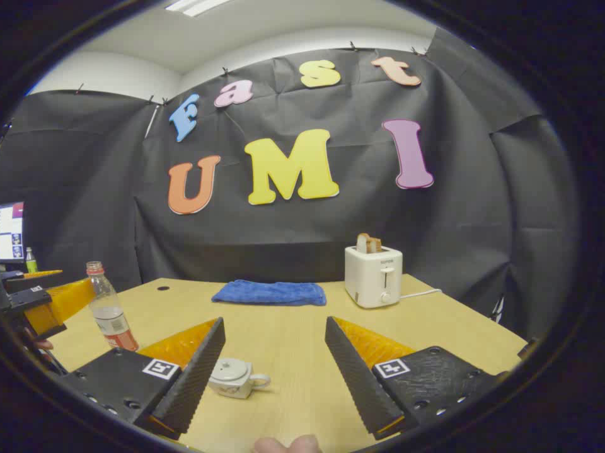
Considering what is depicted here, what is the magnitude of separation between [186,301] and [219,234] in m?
0.348

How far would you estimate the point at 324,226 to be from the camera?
71.7 cm

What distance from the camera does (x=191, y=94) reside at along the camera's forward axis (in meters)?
0.896

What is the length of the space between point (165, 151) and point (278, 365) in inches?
49.69

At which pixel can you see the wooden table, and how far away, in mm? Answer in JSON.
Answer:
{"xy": [287, 340], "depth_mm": 360}

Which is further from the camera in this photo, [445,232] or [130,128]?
[130,128]

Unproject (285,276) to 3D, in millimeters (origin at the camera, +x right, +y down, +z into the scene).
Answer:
(-62, 220, 755)

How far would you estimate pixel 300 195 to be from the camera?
0.738 m

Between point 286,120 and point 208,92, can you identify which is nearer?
point 286,120

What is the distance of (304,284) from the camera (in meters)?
0.679

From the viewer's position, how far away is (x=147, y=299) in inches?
20.02

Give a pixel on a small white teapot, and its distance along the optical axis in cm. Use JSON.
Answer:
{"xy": [234, 378], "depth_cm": 16.4}

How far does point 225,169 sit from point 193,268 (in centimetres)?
54.1

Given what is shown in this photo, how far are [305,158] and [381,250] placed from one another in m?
0.466

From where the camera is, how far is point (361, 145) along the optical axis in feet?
2.218

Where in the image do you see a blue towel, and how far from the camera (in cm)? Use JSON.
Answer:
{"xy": [270, 292], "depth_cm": 60.3}

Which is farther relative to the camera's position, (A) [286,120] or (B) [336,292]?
(A) [286,120]

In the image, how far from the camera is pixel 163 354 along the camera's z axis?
66mm

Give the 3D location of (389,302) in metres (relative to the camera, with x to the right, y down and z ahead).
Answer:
(0.238, 0.224, 0.469)

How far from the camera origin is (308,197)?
2.400ft

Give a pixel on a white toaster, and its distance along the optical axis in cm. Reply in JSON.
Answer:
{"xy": [373, 274], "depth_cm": 47.3}
